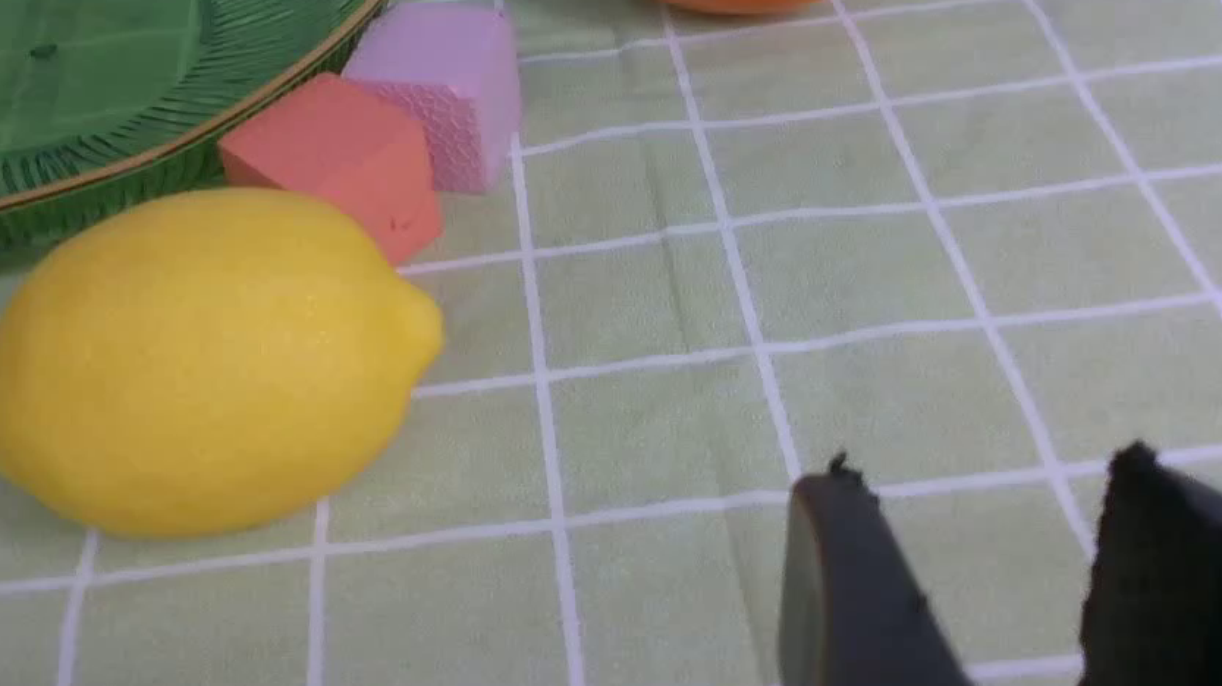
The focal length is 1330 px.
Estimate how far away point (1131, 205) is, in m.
0.301
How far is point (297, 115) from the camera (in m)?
0.309
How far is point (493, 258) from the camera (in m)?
0.317
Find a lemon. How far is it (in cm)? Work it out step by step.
Pixel: (216, 345)
Edges: (54, 510), (351, 220)
Span in pixels = sqrt((351 - 54)**2 + (510 - 220)**2) = 415 px
Physical span ~ 7.7 cm
Distance from the camera = focal length * physical span / span in pixels = 1330 * 7.7 / 415 = 24.7 cm
